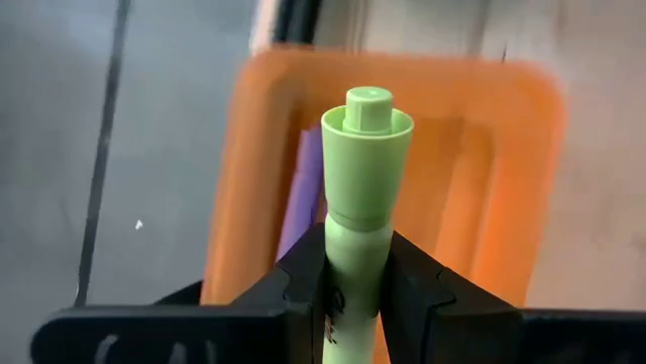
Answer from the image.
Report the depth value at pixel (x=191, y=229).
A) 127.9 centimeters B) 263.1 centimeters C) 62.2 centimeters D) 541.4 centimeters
A) 127.9 centimeters
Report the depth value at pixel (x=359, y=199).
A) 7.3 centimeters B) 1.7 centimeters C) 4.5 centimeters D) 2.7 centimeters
A) 7.3 centimeters
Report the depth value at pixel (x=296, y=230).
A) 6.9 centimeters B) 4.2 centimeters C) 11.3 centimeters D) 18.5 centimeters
D) 18.5 centimeters
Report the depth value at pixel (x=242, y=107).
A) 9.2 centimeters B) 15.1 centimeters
B) 15.1 centimeters
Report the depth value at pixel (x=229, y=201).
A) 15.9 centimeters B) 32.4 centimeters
A) 15.9 centimeters
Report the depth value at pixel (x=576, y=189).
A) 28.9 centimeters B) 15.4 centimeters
B) 15.4 centimeters
